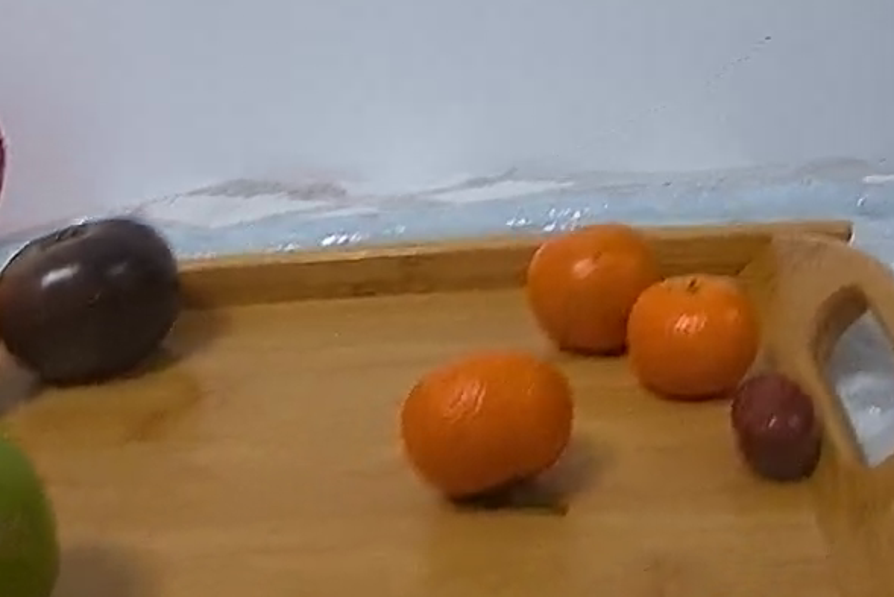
Operator: What's the small orange near (484,420)'s width? Use millimetres. Answer in a sentence.
Robot: My estimate is 40 millimeters.
